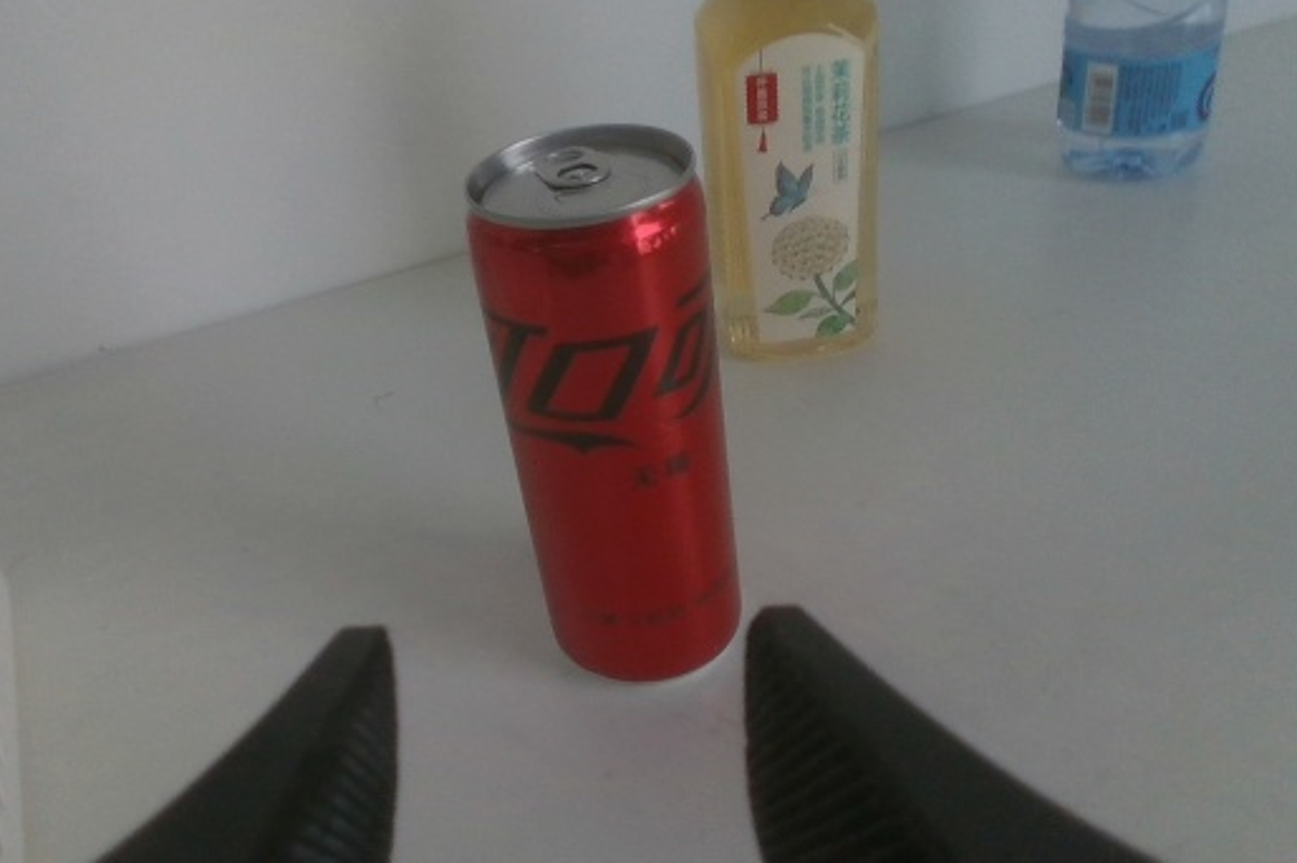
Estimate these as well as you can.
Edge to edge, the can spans 5.1 centimetres.
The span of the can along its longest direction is 14.8 centimetres.
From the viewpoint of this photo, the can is 25.5 centimetres away.
